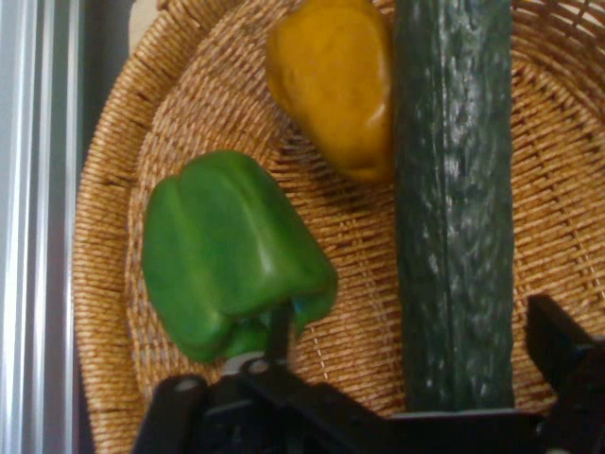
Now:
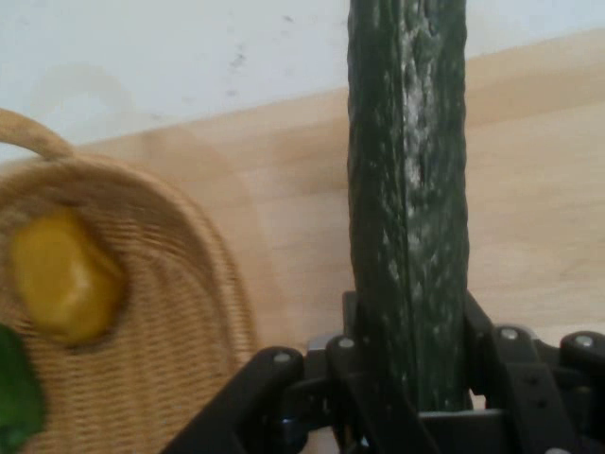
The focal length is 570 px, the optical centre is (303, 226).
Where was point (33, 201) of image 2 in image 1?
out of view
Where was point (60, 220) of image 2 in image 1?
[347, 4]
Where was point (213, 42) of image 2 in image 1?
out of view
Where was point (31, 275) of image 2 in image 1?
[316, 80]
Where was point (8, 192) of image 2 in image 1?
out of view
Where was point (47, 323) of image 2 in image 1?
[348, 147]
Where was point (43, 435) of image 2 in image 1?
[324, 318]
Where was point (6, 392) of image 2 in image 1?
[292, 248]
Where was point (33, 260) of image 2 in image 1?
[317, 59]
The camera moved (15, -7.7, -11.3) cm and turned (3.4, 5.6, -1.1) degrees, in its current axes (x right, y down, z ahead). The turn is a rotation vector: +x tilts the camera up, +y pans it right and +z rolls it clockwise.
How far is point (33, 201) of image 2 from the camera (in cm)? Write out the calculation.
In image 1: out of view, so can't triangulate
Depth by eye ≈ 37.3 cm
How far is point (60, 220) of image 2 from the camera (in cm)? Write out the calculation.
In image 1: (347, 4)
Lens distortion: small
Without the rotation = (347, 4) rotated by (-3.4, -5.6, 1.1) degrees = (295, 43)
Shift in x = 295 - 60 = 235 px
Pixels from centre = 295 - 303 = -8 px
Depth = (focal length × move right - pixels from centre × move ahead) / shift = (570 × 15 - (-8) × (-11.3)) / 235 = (8550 - 90.4) / 235 = 8459.6 / 235 = 36.0 cm
